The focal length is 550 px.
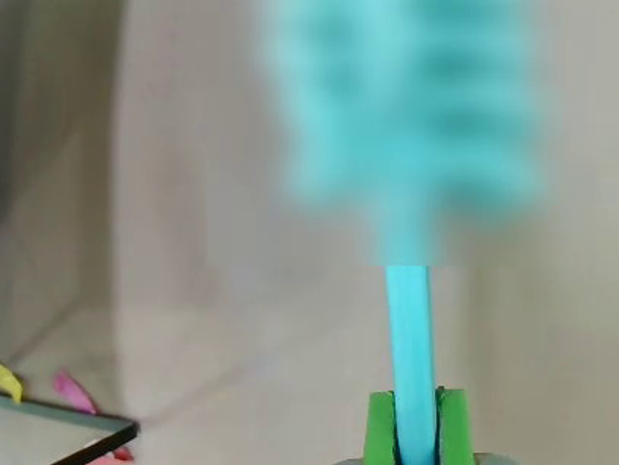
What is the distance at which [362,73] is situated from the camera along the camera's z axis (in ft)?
0.33

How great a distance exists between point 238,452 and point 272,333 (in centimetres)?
9.0

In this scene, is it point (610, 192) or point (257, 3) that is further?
point (257, 3)

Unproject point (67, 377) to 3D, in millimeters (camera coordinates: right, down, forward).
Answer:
(-199, 113, 409)

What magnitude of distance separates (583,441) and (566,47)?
23.9 cm

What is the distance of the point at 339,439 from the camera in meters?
0.34

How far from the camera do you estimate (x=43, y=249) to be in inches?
16.44

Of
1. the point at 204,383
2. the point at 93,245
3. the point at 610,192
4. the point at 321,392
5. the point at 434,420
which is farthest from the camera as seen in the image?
the point at 93,245

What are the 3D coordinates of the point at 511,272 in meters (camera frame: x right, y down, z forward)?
(0.116, 0.023, 0.303)

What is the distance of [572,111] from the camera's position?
0.29 metres

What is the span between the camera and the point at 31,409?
425 mm

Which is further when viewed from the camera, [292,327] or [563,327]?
[292,327]

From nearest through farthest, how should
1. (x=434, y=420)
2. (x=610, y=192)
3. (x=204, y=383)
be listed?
(x=434, y=420)
(x=610, y=192)
(x=204, y=383)

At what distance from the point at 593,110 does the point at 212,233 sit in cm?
25.2

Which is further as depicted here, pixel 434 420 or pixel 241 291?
pixel 241 291

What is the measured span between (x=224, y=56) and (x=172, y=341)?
19.8 centimetres

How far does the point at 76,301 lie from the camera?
1.327ft

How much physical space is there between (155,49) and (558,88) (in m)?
0.28

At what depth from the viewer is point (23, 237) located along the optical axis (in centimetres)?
42.6

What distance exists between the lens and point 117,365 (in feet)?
1.28

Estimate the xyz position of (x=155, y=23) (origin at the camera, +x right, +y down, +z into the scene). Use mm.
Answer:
(-117, -156, 384)

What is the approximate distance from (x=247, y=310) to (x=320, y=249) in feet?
0.21

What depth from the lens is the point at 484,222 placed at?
30.8 centimetres
